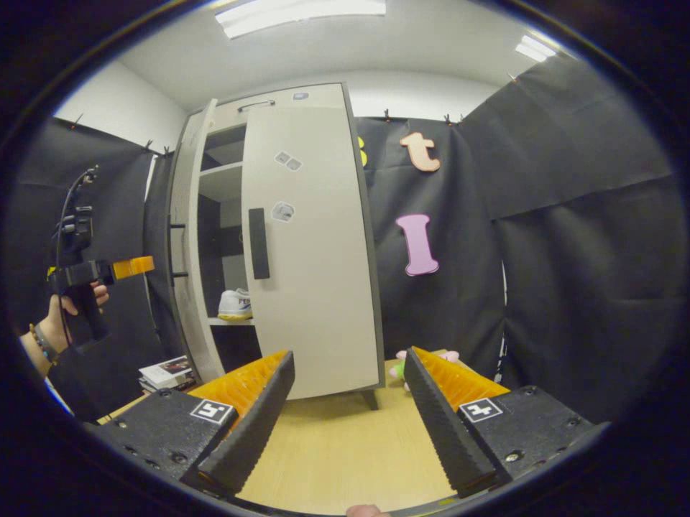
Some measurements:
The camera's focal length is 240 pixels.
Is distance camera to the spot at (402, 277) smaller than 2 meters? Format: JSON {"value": true}
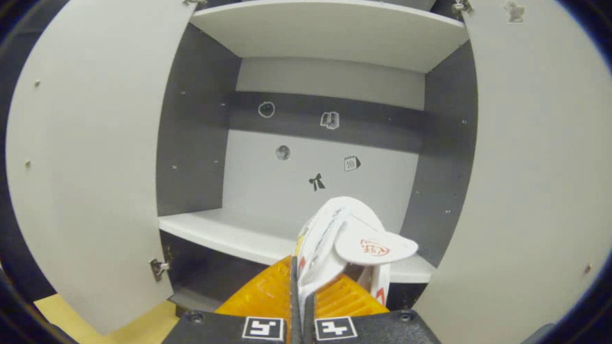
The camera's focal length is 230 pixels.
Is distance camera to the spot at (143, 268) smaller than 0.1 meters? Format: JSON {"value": false}
